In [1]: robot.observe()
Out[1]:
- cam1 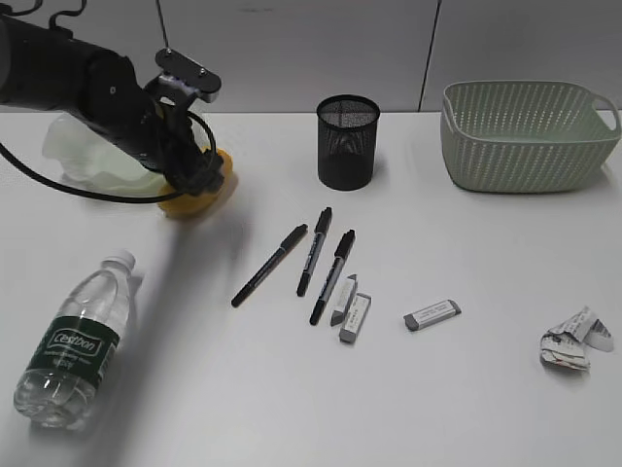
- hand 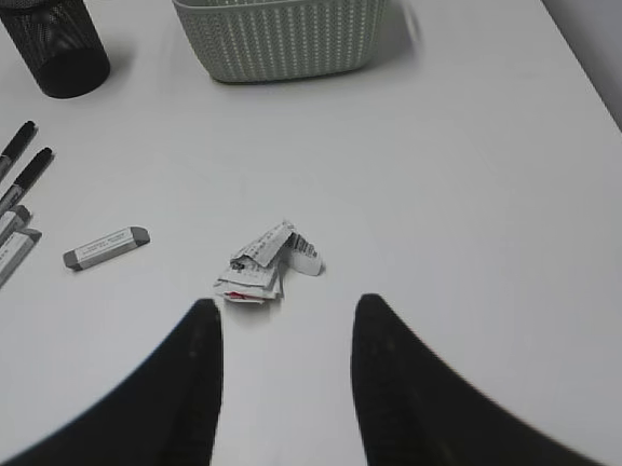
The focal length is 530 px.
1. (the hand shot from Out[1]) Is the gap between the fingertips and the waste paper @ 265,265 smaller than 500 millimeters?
yes
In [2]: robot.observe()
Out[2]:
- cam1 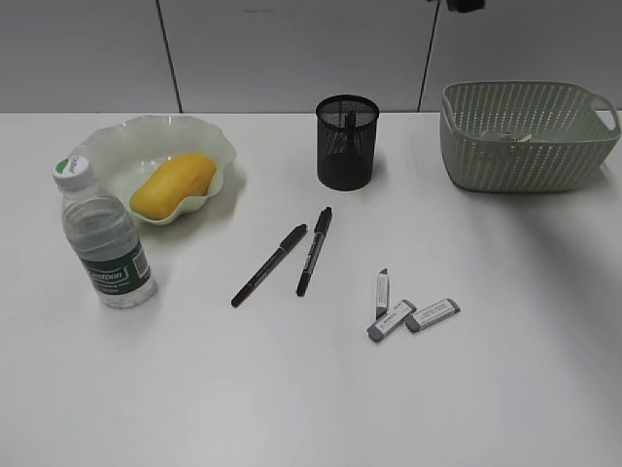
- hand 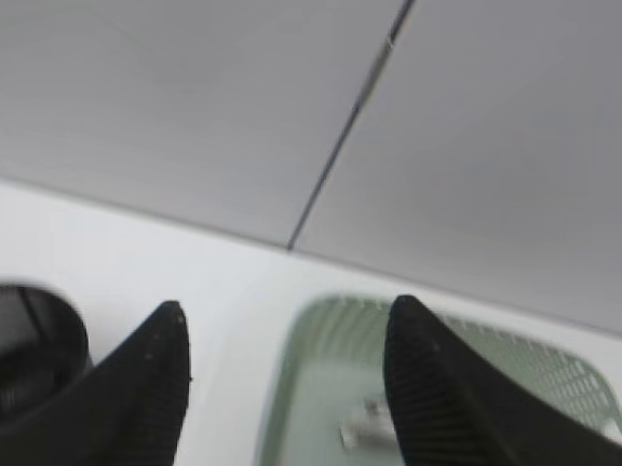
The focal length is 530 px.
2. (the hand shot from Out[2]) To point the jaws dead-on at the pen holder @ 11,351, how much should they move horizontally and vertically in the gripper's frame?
left 156 millimeters, then down 117 millimeters
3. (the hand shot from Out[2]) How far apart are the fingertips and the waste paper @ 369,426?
243 millimeters
